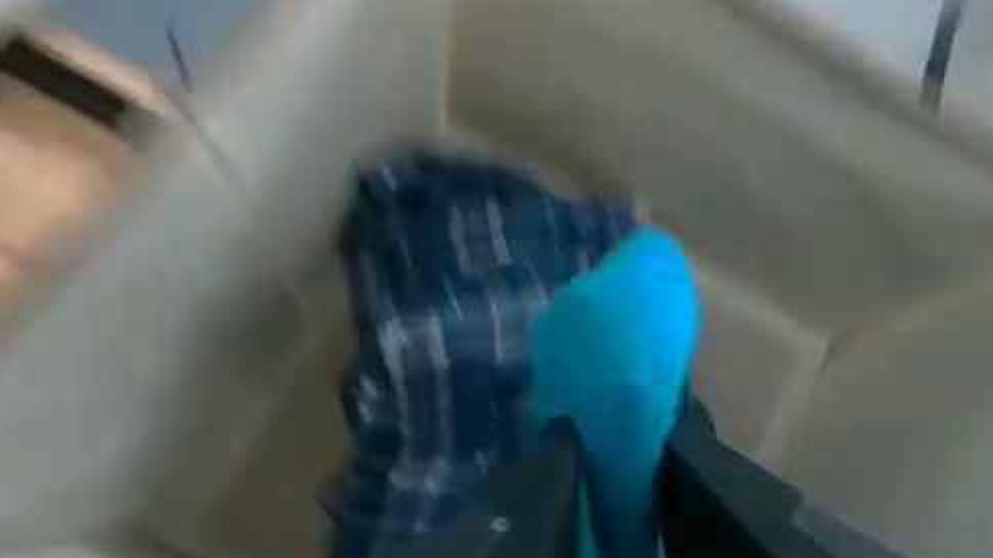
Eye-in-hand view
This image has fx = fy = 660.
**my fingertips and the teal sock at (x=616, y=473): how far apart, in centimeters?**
1.1 centimeters.

